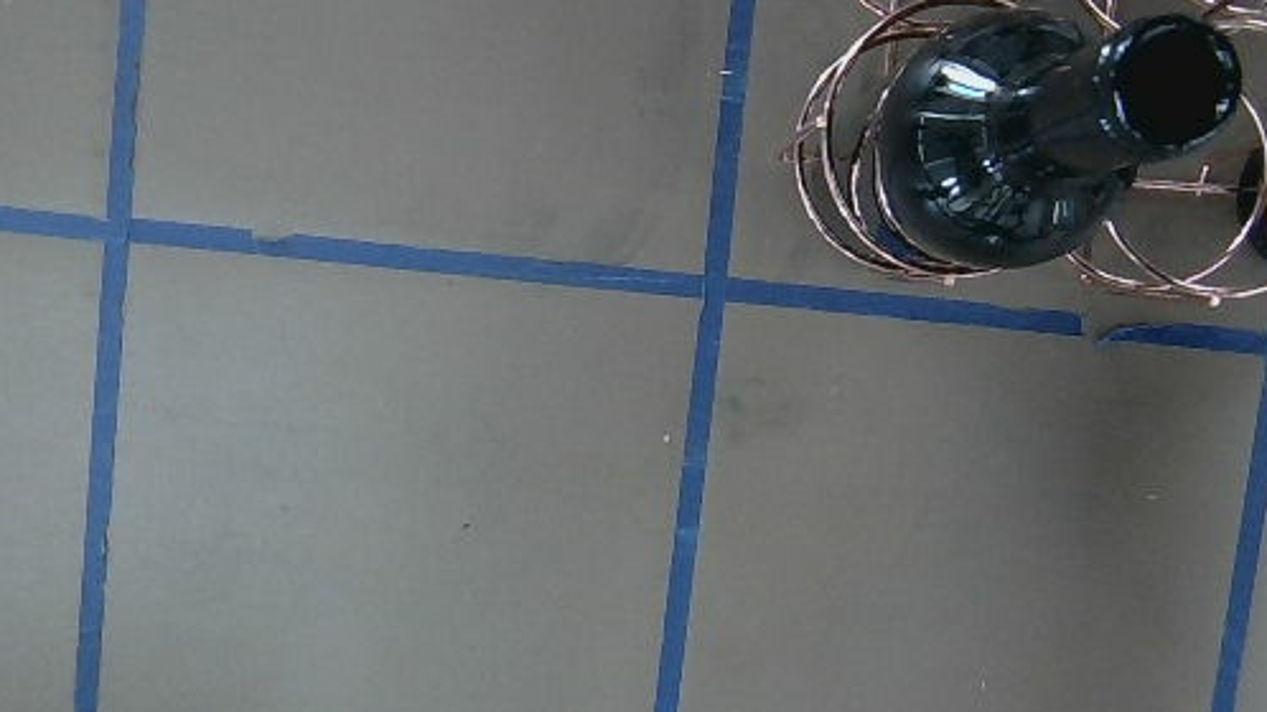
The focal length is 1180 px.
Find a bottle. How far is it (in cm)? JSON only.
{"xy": [1018, 125], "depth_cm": 28.4}
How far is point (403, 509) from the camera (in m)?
0.492
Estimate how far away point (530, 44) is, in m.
0.475
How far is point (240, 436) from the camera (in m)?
0.488
